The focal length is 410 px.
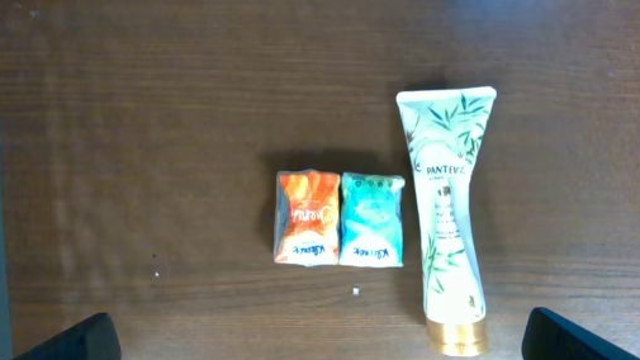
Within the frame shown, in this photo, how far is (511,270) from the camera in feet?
1.190

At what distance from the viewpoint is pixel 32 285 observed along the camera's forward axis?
13.81 inches

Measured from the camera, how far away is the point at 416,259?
36.0 cm

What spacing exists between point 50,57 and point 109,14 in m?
0.062

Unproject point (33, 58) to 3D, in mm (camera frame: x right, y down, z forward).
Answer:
(-240, -101, 346)

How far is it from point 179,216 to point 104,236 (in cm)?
6.6

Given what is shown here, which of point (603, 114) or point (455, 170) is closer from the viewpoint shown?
point (455, 170)

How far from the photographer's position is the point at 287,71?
0.352m

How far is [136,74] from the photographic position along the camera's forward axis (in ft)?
1.145

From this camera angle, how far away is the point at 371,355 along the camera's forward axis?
361 millimetres

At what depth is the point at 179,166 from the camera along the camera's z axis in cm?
35.2

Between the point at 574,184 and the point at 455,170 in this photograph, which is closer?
the point at 455,170

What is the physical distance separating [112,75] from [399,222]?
26.9cm

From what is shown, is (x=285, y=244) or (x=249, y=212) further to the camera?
(x=249, y=212)

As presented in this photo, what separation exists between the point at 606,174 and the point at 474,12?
0.612 ft

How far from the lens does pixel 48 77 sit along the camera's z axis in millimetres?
347

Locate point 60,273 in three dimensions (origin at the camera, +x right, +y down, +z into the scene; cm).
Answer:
(-22.3, 8.0, 35.2)

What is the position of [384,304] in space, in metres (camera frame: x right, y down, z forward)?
(0.057, 0.110, 0.360)

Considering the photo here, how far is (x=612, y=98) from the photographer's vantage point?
0.361 metres

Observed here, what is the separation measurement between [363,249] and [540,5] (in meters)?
0.262
